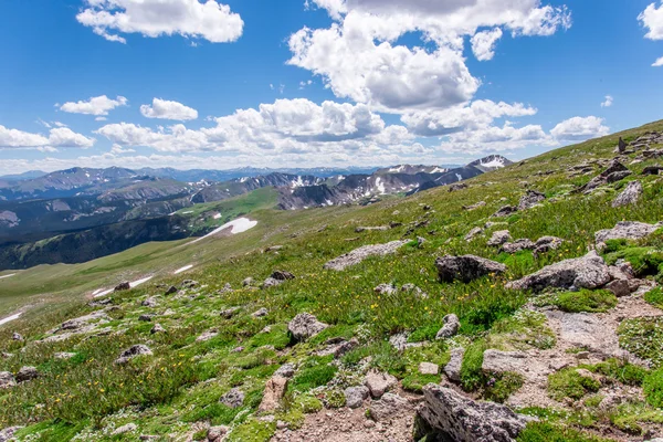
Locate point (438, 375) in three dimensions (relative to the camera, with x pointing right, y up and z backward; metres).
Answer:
(2.44, -3.53, -7.73)

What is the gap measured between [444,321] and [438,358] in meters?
1.77

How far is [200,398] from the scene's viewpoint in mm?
9938

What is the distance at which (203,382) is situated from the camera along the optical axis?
11.0 metres

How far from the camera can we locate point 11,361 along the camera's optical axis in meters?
17.3

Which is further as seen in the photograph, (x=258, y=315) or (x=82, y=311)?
(x=82, y=311)

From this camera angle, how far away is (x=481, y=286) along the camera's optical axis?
1123cm

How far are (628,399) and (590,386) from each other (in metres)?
0.54

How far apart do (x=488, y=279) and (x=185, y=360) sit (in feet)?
38.4

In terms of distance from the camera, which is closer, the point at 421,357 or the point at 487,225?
the point at 421,357

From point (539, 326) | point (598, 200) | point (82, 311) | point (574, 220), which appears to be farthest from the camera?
point (82, 311)

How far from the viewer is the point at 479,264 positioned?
12.6 metres

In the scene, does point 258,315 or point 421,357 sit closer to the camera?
point 421,357

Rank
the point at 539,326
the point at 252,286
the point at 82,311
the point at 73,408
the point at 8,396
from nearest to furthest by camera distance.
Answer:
1. the point at 539,326
2. the point at 73,408
3. the point at 8,396
4. the point at 252,286
5. the point at 82,311

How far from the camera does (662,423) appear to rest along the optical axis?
503cm

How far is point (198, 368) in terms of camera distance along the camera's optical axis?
12008 mm

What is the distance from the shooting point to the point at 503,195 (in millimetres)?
33469

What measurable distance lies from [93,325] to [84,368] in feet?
30.6

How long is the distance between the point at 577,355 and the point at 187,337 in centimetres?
1548

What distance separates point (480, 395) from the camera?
6809mm

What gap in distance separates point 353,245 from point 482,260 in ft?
56.4

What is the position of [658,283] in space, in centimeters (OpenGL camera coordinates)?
(836, -160, -863)

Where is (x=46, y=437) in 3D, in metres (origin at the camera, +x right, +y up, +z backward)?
(-8.06, -6.12, -9.55)
